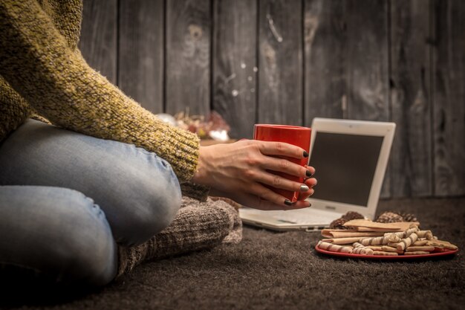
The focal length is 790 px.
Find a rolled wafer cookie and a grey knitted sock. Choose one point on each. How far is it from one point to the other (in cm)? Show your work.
Rolled wafer cookie: at (379, 240), depth: about 129.6 cm
Grey knitted sock: at (186, 233), depth: about 130.2 cm
Gap across the image: about 31.7 cm
Depth gap = 130.2 - 129.6 = 0.6 cm
Straight-line distance = sqrt(gap across the image^2 + depth gap^2) = sqrt(31.7^2 + 0.6^2) = 31.7 cm
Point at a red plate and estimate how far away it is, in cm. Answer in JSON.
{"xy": [388, 256], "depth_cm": 126.4}
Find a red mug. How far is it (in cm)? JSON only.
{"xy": [288, 138], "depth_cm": 110.6}
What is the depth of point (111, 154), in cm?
106.5
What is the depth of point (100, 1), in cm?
193.9
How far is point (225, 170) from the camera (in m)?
1.113
